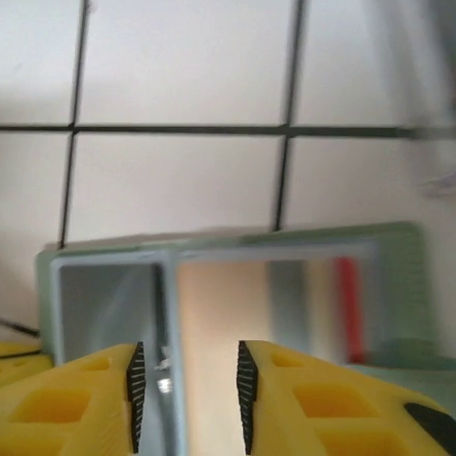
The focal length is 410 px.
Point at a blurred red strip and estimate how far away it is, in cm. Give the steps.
Pixel: (348, 307)
Edges: (346, 258), (354, 362)
Size in pixels = sqrt((354 - 346)^2 + (362 - 258)^2) = 104 px
Actual size ≈ 3.4 cm
Distance from the camera = focal length * actual size / size in pixels = 410 * 3.4 / 104 = 13.4 cm
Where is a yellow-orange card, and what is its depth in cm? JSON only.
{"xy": [223, 302], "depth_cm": 15.3}
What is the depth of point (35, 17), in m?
0.20
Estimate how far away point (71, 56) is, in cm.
19.0
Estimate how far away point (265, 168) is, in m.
0.15
